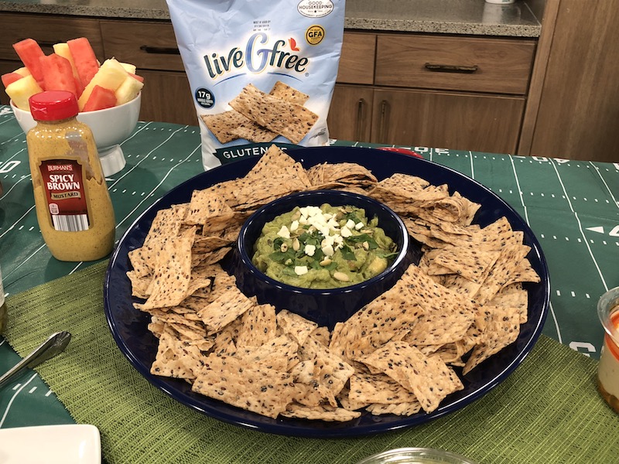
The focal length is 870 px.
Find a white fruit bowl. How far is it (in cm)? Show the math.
Pixel: (101, 131)
Edges: (15, 117), (129, 134)
Span in the image = sqrt((129 - 15)^2 + (134 - 117)^2) = 115 px
Actual span: about 13.9 cm
Distance = focal length * actual span / span in the image = 870 * 13.9 / 115 = 105.2 cm
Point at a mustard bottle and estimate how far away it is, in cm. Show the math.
Pixel: (69, 180)
Edges: (49, 92), (86, 259)
Span in the image = sqrt((86 - 49)^2 + (259 - 92)^2) = 171 px
Actual span: about 17.3 cm
Distance = focal length * actual span / span in the image = 870 * 17.3 / 171 = 88.0 cm
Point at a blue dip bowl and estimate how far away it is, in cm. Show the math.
Pixel: (319, 298)
Edges: (228, 271), (420, 250)
Span in the image = sqrt((420 - 228)^2 + (271 - 250)^2) = 193 px
Actual span: about 17.9 cm
Distance = focal length * actual span / span in the image = 870 * 17.9 / 193 = 80.7 cm
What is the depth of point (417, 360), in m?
0.728
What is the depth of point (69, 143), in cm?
86.4
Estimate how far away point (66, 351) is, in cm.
80.5
